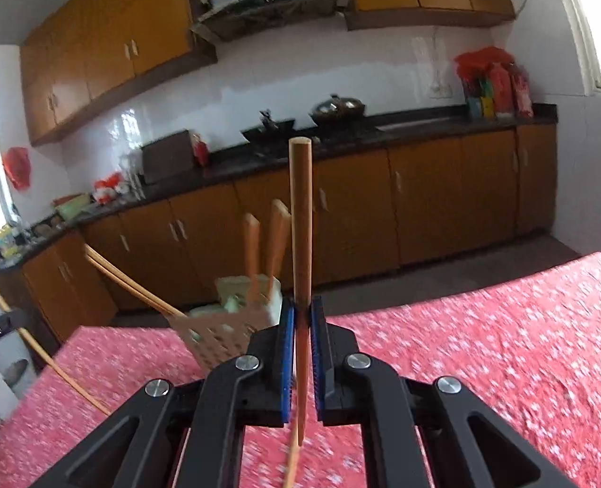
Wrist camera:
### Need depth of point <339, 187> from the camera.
roughly 140.1cm

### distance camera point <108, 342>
roughly 50.6cm

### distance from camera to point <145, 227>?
roughly 151.7cm

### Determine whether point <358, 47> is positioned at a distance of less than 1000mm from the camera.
no

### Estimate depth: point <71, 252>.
roughly 143.8cm

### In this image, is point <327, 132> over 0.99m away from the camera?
yes

